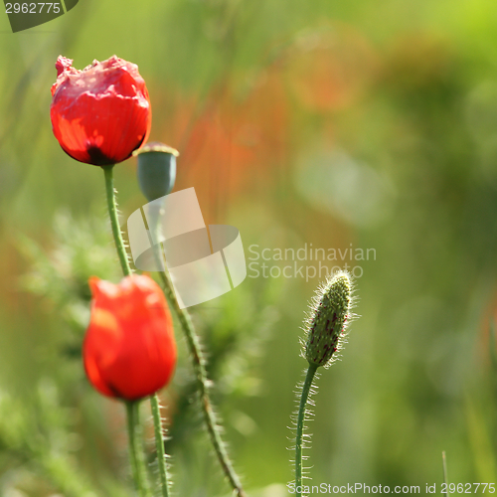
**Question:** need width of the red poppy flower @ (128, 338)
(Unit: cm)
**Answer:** It's about 2.2 centimetres across.

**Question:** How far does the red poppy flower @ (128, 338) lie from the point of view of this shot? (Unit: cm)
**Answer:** 21.1 centimetres, roughly.

